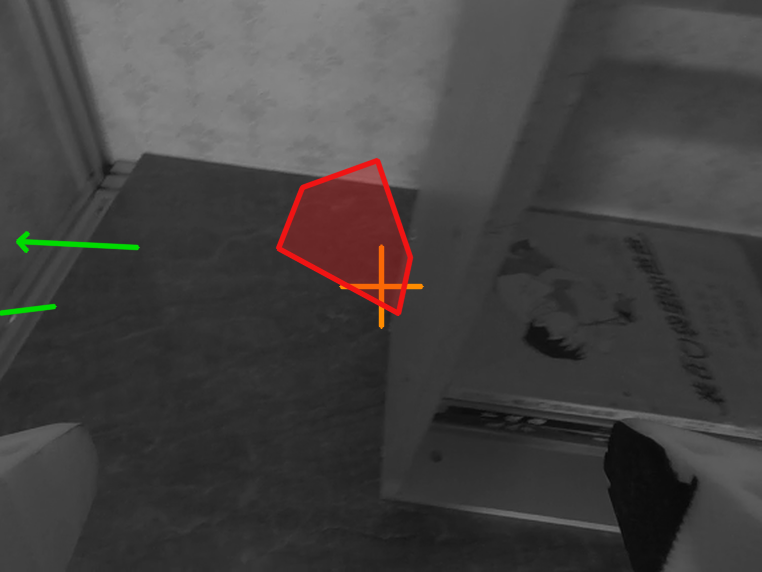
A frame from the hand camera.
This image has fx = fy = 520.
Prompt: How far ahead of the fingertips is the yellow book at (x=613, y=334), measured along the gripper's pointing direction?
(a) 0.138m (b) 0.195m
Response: (b) 0.195m

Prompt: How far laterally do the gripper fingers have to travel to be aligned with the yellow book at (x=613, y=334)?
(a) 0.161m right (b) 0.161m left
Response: (a) 0.161m right

